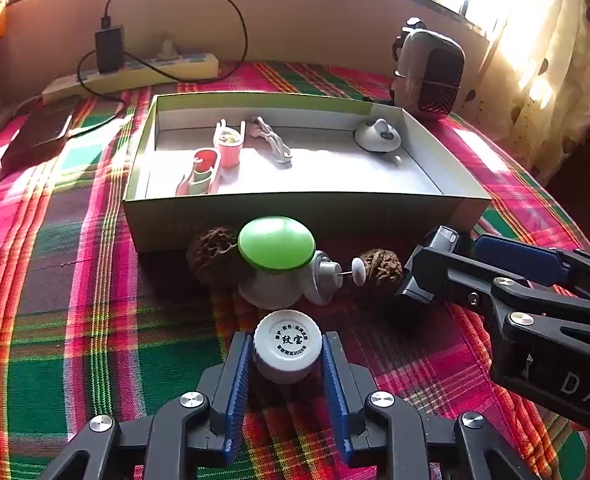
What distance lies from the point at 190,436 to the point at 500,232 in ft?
0.91

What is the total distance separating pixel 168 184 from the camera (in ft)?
0.62

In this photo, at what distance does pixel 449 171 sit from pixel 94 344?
0.916 feet

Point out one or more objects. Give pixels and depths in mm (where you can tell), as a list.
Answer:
- grey knob (378, 134): 264 mm
- open box (304, 215)
- white clip (275, 138): 232 mm
- small white bottle (287, 344): 109 mm

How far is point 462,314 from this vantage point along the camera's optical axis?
0.16 m

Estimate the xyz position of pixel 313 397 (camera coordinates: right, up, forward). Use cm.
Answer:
(0.8, -6.5, 11.5)

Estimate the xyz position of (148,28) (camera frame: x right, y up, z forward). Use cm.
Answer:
(-23.6, 35.8, 37.4)

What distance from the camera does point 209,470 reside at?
0.283 ft

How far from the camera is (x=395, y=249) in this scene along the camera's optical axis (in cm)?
18.6

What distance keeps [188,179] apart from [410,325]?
14.9 centimetres

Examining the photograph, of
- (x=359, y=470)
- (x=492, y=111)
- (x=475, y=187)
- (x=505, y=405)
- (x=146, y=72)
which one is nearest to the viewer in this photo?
(x=359, y=470)

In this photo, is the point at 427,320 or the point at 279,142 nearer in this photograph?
the point at 427,320

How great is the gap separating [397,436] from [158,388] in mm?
94

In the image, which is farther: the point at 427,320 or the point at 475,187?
the point at 475,187

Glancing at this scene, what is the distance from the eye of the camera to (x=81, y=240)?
14.9 centimetres

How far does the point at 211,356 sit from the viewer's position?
0.12 meters

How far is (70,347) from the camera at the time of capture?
0.11 metres

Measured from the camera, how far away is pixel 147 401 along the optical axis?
0.329ft
